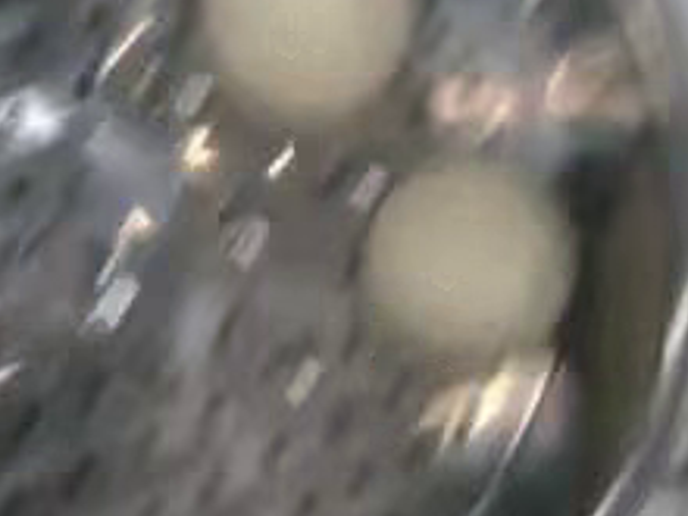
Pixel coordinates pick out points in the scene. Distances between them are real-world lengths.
* **point-to-point distance point column 264, row 404–point column 217, row 286:** 4.5 cm
* **point-to-point distance point column 580, row 223–point column 114, row 132:** 16.4 cm
* **point-to-point distance point column 439, row 376–point column 461, row 379:** 0.8 cm
